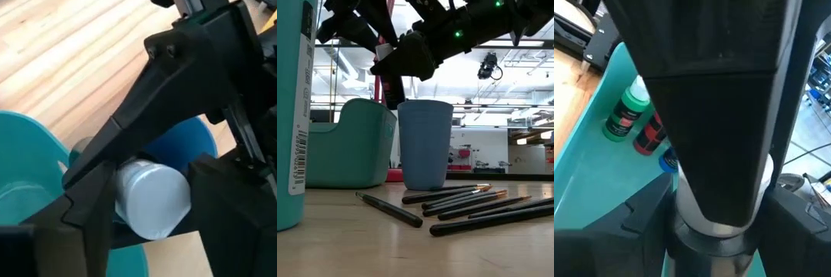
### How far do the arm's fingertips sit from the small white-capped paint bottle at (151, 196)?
about 0.5 inches

